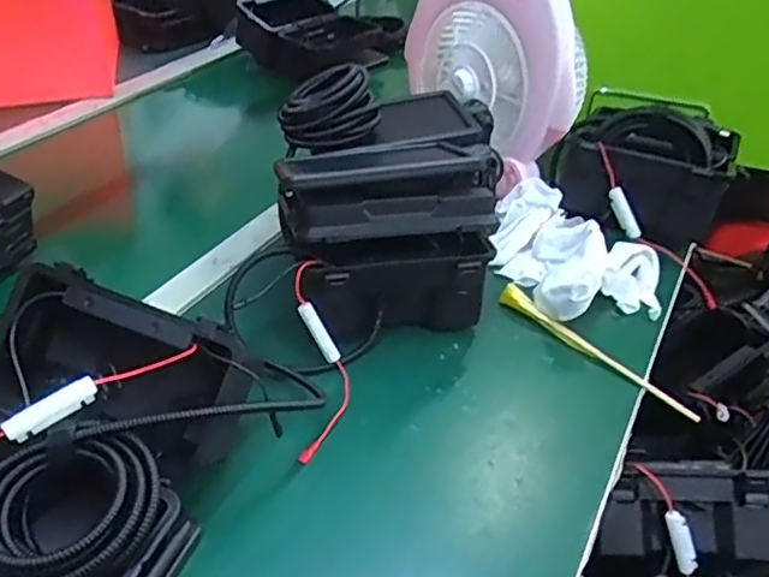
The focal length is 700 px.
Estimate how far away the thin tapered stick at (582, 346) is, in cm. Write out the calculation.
Opposite edges: (505, 287), (694, 422)
Physical span ≈ 20.9 cm
Span in the image = sqrt((694 - 505)^2 + (422 - 287)^2) = 232 px
Distance from the camera = focal length * physical span / span in the image = 700 * 20.9 / 232 = 63.1 cm
